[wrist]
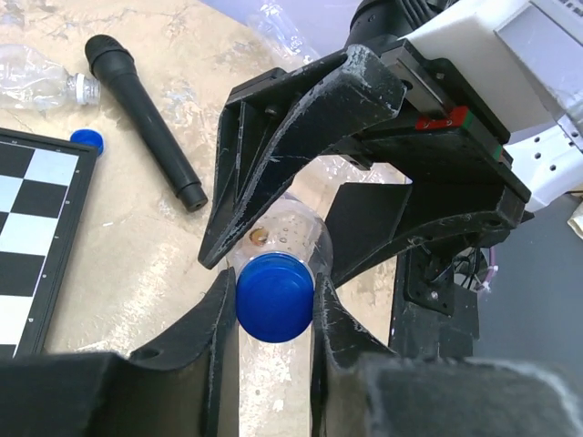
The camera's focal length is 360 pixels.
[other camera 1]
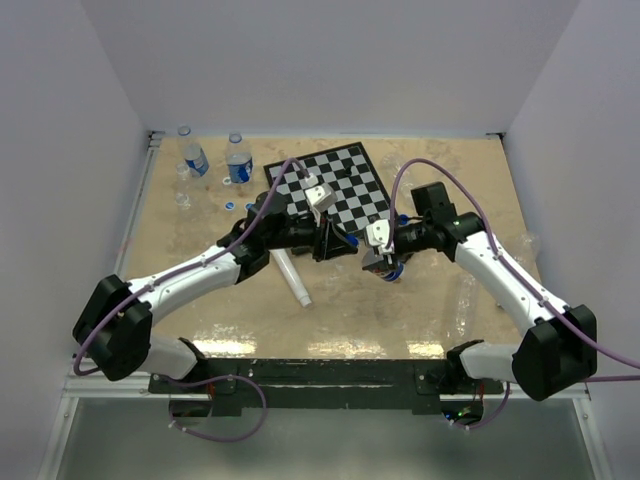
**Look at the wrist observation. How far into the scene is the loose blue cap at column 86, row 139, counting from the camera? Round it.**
approx. 14in

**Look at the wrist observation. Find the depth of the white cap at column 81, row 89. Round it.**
approx. 15in

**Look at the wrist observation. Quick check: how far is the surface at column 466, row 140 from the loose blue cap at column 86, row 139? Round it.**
approx. 15in

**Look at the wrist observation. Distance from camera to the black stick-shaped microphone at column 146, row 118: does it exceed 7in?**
yes

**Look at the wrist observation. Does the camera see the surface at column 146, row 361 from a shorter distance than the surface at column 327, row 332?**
yes

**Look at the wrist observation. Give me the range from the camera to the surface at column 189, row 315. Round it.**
approx. 4in

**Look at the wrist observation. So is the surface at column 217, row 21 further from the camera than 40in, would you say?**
no

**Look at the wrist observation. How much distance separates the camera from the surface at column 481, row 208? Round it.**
approx. 6in

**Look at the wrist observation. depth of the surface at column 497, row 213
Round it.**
approx. 6in

